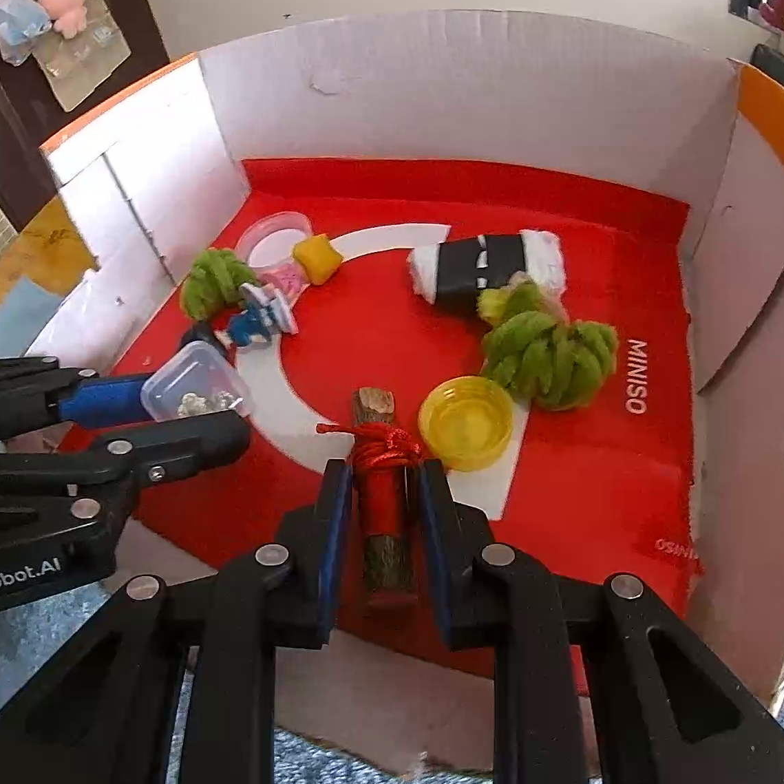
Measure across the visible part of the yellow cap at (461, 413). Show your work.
True span ≈ 3.1 cm
Opposite edges: (436, 387), (500, 454)
Span in pixels = √((500 - 436)² + (454 - 387)²) = 93 px
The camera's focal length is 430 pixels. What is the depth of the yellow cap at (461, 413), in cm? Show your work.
Depth = focal length · true span / span in pixels = 430 · 3.1 / 93 = 14.3 cm
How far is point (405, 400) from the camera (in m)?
0.154
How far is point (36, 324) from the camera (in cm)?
23.9
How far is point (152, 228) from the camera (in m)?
0.197
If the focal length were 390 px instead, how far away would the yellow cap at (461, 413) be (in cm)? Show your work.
Depth = focal length · true span / span in pixels = 390 · 3.1 / 93 = 13.0 cm
